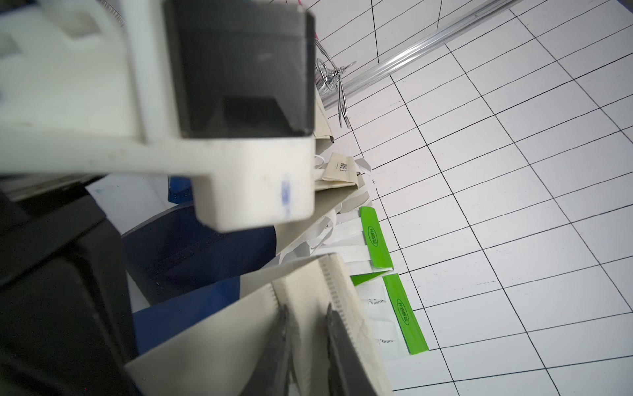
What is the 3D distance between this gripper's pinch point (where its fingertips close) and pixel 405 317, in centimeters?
35.4

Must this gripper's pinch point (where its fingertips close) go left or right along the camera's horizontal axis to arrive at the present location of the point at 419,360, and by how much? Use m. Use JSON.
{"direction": "right", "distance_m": 0.248}

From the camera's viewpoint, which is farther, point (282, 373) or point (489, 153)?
point (489, 153)

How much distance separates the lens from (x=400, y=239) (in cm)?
56.2

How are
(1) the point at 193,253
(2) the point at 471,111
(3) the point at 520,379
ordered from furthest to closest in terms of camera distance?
(2) the point at 471,111 > (3) the point at 520,379 > (1) the point at 193,253

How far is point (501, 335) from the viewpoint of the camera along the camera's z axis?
0.446 m

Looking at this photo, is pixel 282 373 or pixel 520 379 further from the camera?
pixel 520 379

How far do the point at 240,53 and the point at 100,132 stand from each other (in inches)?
1.31

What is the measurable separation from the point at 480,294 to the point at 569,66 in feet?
1.774

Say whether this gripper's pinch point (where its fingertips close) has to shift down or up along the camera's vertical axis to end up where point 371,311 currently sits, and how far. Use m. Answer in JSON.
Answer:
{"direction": "down", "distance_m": 0.135}

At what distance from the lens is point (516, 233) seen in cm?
47.6

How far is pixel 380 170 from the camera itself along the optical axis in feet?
2.049

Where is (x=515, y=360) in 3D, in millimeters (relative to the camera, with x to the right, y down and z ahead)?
(407, 296, 431)

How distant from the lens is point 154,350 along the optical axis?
0.081 meters

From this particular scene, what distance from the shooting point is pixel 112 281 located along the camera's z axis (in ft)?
0.253

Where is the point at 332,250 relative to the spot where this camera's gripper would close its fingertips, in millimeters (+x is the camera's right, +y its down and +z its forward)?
(37, 26, 250)

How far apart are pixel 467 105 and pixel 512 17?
0.854 feet

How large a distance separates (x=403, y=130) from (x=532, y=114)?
0.925 feet

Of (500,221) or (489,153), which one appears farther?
(489,153)

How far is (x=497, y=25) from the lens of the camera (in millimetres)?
604

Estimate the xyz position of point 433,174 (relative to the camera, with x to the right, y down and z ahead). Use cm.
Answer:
(32.5, -5.8, 57.0)

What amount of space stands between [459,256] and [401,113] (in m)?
0.390

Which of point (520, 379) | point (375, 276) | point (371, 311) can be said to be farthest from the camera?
point (520, 379)

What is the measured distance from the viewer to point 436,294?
1.659 ft

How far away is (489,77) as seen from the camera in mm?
578

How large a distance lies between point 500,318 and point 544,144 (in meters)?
0.373

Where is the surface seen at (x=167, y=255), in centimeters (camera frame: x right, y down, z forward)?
(-14.7, 5.6, 23.3)
